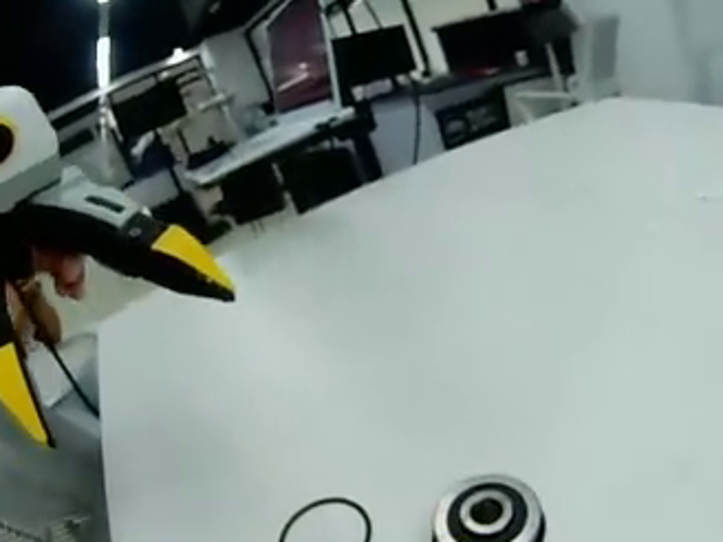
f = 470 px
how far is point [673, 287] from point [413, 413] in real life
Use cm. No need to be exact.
20

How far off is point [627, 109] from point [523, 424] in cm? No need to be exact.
88

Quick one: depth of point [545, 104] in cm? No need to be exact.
172

